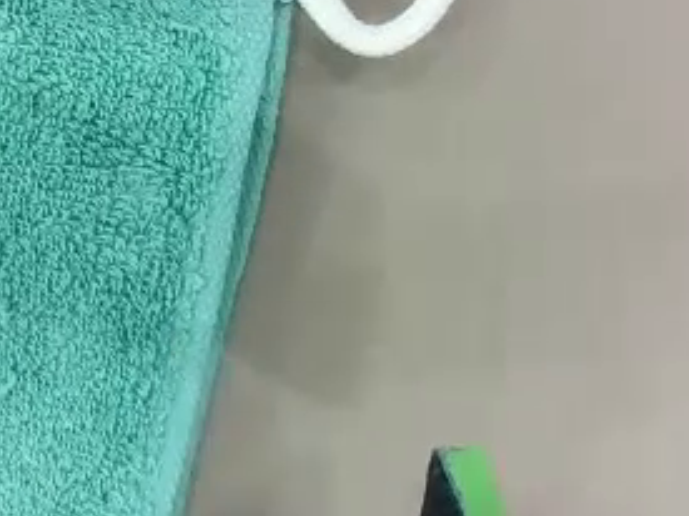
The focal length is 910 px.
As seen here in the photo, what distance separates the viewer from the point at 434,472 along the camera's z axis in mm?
127

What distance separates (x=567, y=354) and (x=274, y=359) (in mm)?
56

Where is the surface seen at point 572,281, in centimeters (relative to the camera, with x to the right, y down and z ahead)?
(4.3, 0.5, 16.7)

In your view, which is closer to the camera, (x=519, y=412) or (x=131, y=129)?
(x=131, y=129)

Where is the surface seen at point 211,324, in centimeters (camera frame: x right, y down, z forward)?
(-2.3, 1.2, 16.1)

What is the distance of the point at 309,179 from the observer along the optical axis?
0.157 m

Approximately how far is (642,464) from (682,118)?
7.3 centimetres

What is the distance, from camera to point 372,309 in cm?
16.6

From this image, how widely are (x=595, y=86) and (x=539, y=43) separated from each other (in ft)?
0.042

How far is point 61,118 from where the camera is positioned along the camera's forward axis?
148 mm

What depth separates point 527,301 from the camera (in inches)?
6.62

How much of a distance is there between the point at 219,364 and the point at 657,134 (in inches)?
3.59

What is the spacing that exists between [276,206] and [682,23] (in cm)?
8.0

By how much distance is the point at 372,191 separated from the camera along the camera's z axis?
0.520 feet

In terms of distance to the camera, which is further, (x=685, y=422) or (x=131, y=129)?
(x=685, y=422)

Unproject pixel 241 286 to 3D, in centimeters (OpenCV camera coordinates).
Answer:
(-1.8, 0.5, 16.2)

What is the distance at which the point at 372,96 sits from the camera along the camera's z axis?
15.3cm

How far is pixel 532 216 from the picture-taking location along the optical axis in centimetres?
16.2

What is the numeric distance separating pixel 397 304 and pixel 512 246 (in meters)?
0.023

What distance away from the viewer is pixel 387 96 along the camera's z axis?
6.02 inches
